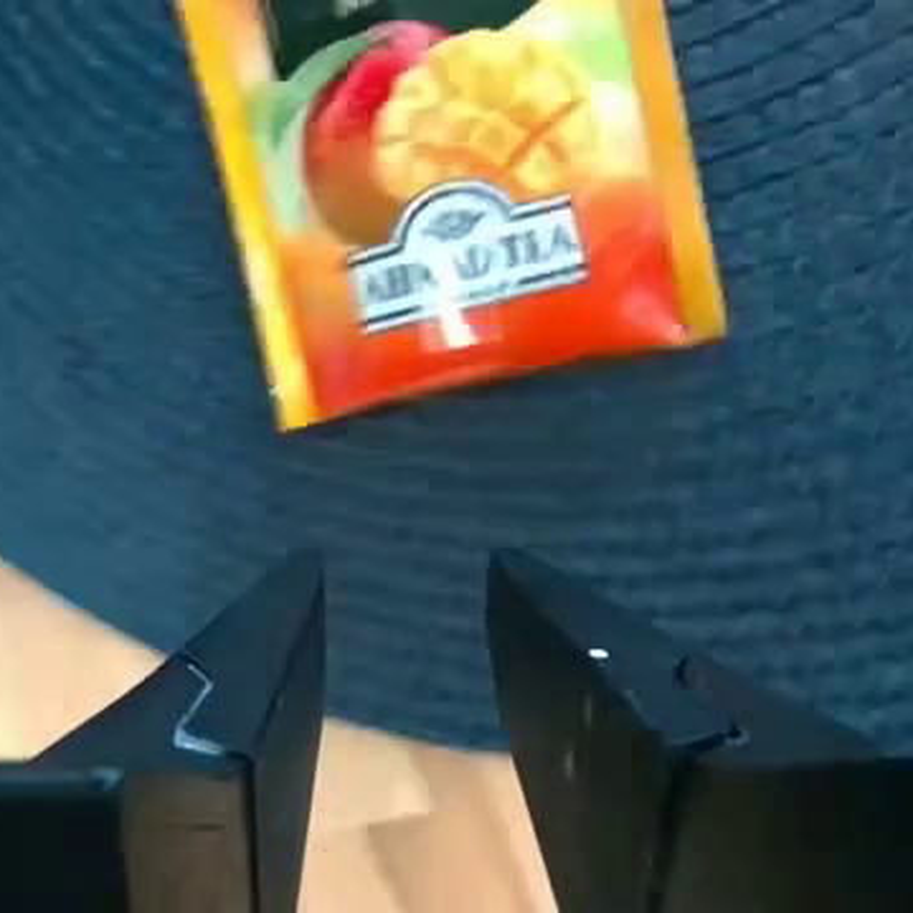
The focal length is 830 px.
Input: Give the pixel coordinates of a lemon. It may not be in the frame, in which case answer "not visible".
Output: not visible
